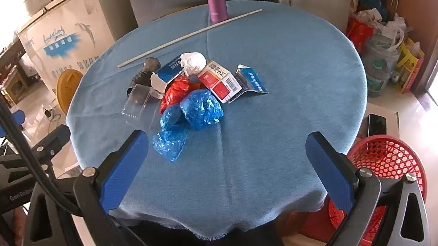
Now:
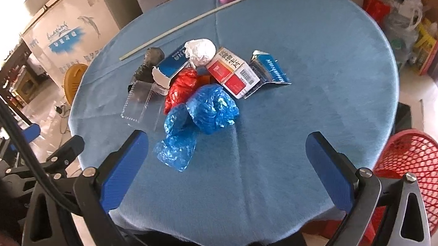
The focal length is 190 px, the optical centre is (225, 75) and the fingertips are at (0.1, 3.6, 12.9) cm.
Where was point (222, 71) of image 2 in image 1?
[210, 79]
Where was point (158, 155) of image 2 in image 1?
[154, 145]
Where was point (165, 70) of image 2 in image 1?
[163, 76]
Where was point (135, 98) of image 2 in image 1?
[133, 100]
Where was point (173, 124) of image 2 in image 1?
[168, 120]
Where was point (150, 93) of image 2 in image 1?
[148, 96]
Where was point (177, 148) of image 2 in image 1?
[169, 142]
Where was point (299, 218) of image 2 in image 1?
[273, 201]
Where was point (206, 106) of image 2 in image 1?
[197, 105]
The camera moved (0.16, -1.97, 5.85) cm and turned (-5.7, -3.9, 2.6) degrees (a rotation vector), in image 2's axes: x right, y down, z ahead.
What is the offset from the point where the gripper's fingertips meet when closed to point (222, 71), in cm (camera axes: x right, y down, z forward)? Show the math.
In image 1: (210, 79)
Lens distortion: too large to triangulate
Depth by eye ≈ 28.5 cm
Right of the camera = (x − centre x) × depth / focal length = (222 − 225) × 28.5 / 190 = -0.5 cm
Down from the camera = (y − centre y) × depth / focal length = (71 − 75) × 28.5 / 190 = -0.6 cm
From the fingertips = (right, down, depth) − fingertips = (-0.5, -0.6, 28.5) − (0.1, 3.6, 12.9) = (-0.6, -4.2, 15.6) cm
Between the fingers? no
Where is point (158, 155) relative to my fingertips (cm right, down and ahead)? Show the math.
In image 1: (154, 145)
Lens distortion: large, but it has little effect on this depth
Without the rotation = (154, 145) rotated by (5.7, 3.9, -2.6) degrees = (173, 126)
Disparity in y = 126 − 155 = -29 px
Pixels from centre = 126 − 75 = 51 px
Depth = (focal length × move down − pixels from centre × move ahead) / disparity = (190 × (-1.97) − 51 × 5.85) / (-29) = (-374.3 − 298.35) / (-29) = -672.65 / (-29) = 23.2 cm
Right of the camera ≈ -9.2 cm
Down from the camera ≈ 10.9 cm
From the fingertips = (right, down, depth) − fingertips = (-9.2, 10.9, 23.2) − (0.1, 3.6, 12.9) = (-9.3, 7.3, 10.3) cm
Between the fingers? no
